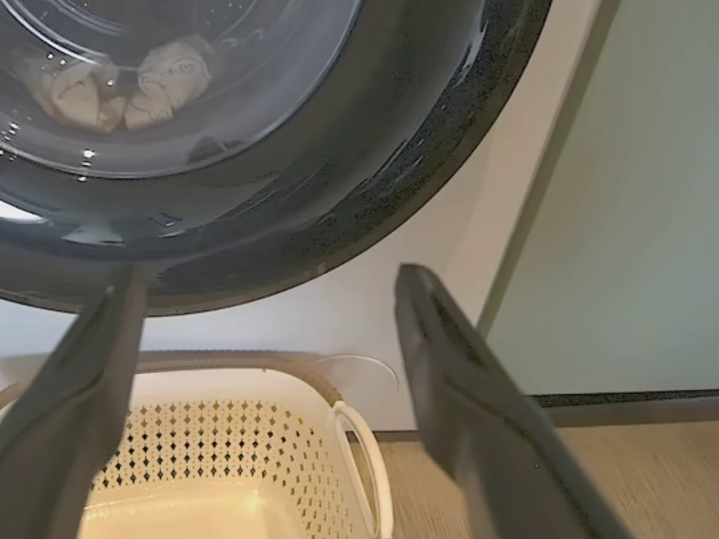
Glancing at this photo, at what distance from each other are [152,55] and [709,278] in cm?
49.9

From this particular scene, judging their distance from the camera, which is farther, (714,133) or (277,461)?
(277,461)

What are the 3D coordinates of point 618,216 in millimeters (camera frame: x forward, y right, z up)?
(532, 197, 42)

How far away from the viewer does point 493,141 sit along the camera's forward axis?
0.459 meters

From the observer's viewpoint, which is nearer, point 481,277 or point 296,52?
point 296,52

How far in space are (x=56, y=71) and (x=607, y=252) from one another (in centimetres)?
44.0

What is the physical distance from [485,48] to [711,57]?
0.601 feet

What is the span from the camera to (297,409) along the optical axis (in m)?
0.573

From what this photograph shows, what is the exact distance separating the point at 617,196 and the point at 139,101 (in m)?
0.357

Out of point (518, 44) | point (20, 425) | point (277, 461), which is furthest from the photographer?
point (277, 461)

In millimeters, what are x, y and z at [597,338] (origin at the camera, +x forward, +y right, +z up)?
(635, 211, -61)

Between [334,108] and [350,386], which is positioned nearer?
[334,108]

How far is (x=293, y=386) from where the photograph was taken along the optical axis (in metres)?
0.564

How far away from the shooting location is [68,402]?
0.080 m

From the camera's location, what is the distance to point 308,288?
527 mm

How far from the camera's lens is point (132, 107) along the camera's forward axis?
0.411 m

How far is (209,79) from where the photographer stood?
40.3 centimetres

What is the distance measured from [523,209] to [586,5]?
0.520ft

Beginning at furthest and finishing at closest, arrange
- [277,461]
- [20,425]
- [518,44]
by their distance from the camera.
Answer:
[277,461] > [518,44] > [20,425]

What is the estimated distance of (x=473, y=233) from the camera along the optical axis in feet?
1.696

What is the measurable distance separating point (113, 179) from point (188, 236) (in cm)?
6.2

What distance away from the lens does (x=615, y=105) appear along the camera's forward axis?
0.458 metres

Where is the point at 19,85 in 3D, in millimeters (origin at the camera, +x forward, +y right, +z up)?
(394, -222, 118)
